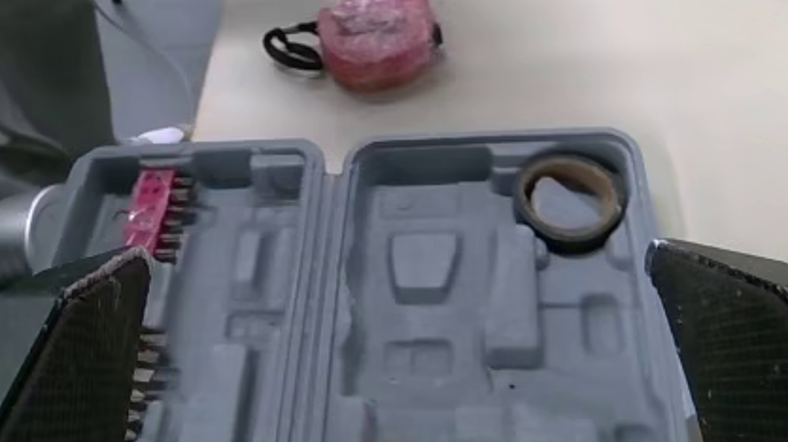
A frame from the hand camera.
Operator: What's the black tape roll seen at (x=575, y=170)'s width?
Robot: My estimate is 4.2 cm.
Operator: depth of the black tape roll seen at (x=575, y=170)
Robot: About 30.3 cm from the camera.
